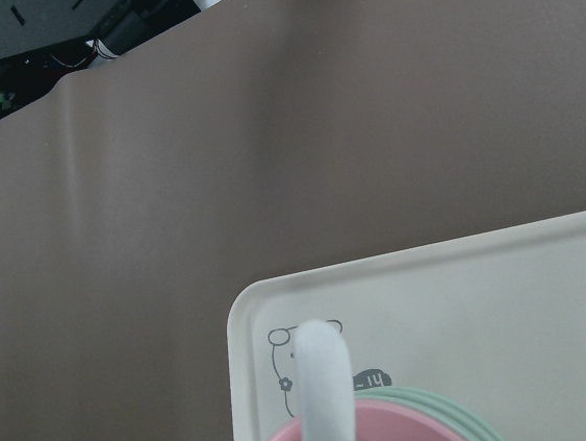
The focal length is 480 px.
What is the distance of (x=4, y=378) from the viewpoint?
50.0cm

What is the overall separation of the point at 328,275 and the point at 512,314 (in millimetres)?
122

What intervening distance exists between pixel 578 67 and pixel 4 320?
0.579 meters

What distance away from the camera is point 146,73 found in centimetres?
50.5

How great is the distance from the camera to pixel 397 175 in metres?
0.348

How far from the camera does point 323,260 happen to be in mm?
360

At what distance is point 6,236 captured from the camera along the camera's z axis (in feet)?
1.825

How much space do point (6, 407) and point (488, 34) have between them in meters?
0.556

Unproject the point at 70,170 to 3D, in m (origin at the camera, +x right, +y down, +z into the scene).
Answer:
(-0.246, -0.055, 0.527)

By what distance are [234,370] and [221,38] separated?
0.308 m

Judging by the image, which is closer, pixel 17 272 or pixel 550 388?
pixel 550 388

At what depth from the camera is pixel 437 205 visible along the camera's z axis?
1.080ft

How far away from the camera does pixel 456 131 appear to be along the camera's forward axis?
335 mm

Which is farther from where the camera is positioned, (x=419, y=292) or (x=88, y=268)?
(x=88, y=268)

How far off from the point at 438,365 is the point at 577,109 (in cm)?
18.2

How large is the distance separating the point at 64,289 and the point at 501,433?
41.3 cm

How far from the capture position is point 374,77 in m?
0.375

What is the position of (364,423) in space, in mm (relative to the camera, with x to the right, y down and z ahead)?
(34, 96, 230)

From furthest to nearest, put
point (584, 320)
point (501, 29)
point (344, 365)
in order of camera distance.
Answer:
point (501, 29), point (584, 320), point (344, 365)

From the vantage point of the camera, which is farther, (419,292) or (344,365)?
(419,292)

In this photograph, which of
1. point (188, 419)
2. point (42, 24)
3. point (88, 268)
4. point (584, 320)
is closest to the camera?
point (584, 320)

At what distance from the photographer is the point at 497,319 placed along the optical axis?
0.970 ft

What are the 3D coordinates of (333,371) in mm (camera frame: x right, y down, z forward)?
(13, 47, 152)
